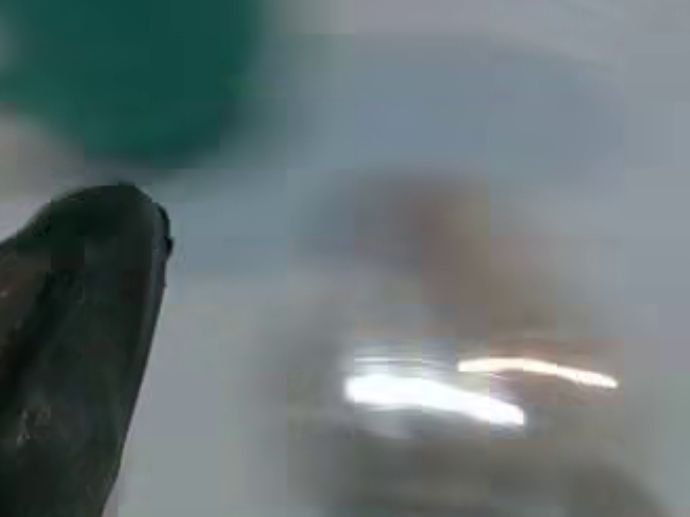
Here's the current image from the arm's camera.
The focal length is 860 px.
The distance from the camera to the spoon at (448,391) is fourteen centimetres.
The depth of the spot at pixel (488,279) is sixteen centimetres.
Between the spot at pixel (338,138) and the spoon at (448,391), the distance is eight centimetres.
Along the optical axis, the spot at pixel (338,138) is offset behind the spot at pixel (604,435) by seven centimetres.
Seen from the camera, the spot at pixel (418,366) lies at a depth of fifteen centimetres.
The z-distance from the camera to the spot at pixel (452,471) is thirteen centimetres.
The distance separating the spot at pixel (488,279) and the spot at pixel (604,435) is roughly four centimetres.
